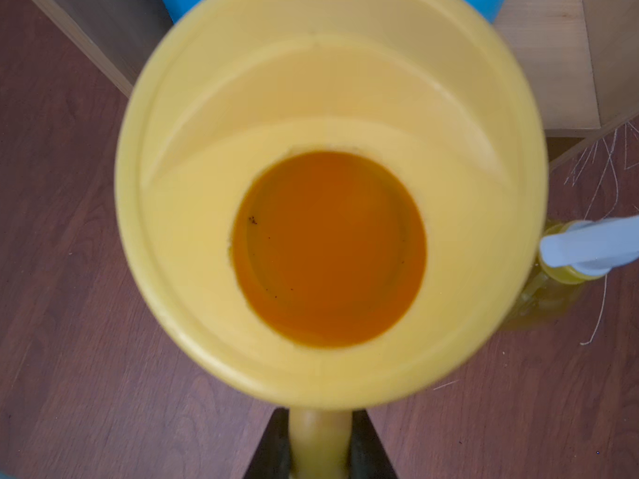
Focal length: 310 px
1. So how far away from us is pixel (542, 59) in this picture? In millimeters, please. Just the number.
258
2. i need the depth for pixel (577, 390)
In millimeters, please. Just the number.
276
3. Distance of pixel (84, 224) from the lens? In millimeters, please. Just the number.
342
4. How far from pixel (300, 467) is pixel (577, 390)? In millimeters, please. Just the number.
319
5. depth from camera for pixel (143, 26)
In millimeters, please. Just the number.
234
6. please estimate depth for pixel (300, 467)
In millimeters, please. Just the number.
74
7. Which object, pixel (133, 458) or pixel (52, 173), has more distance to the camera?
pixel (52, 173)
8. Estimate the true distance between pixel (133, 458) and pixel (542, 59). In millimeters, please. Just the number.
482
